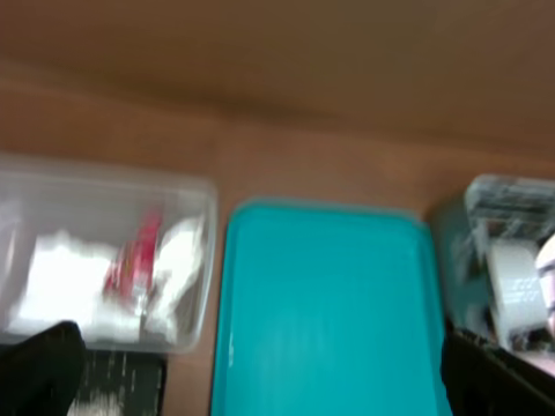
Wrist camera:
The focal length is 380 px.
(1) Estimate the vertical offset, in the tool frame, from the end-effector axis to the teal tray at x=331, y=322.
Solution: 11.4 in down
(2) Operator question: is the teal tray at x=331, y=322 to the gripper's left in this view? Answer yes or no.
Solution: No
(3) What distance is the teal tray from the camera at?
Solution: Approximately 20.1 in
